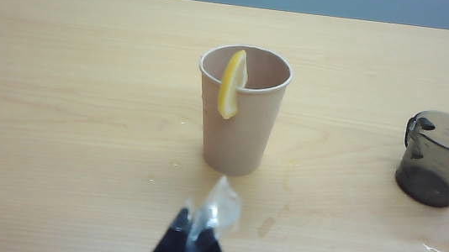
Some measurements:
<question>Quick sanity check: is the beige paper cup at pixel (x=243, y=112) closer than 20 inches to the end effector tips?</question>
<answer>Yes</answer>
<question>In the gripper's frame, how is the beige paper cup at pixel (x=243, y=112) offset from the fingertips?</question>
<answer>0.7 inches to the right, then 3.2 inches down, then 6.5 inches forward</answer>
